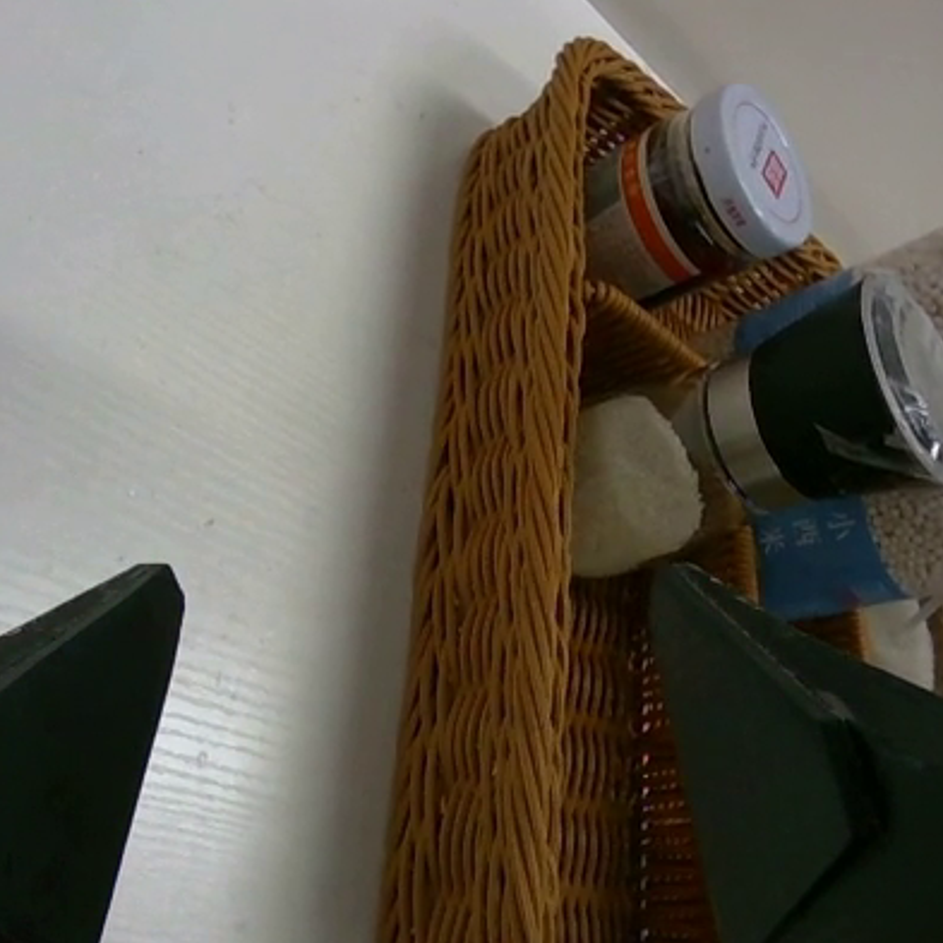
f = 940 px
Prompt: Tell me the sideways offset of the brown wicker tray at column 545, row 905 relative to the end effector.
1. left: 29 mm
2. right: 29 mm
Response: 2

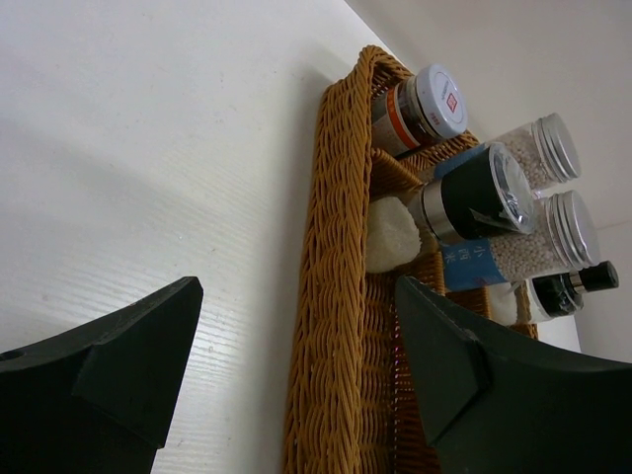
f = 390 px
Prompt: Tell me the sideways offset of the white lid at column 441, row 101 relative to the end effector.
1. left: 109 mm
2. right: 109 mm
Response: 2

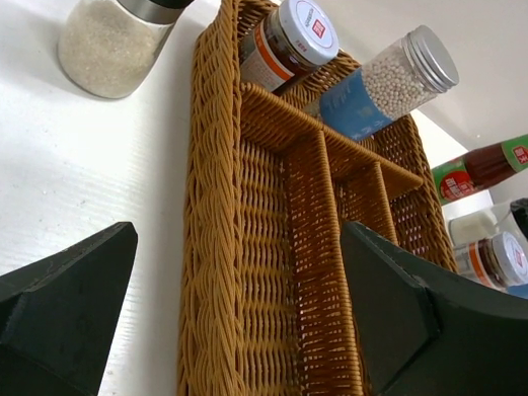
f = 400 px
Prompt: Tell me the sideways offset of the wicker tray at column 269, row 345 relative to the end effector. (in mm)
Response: Right: 19 mm.

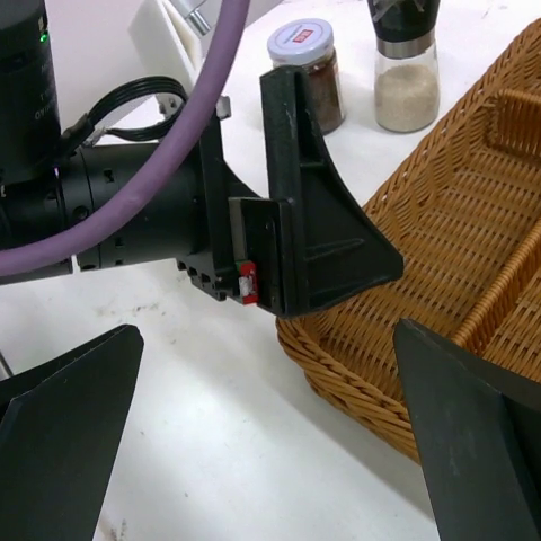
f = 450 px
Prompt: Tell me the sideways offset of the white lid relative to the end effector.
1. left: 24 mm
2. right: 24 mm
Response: 2

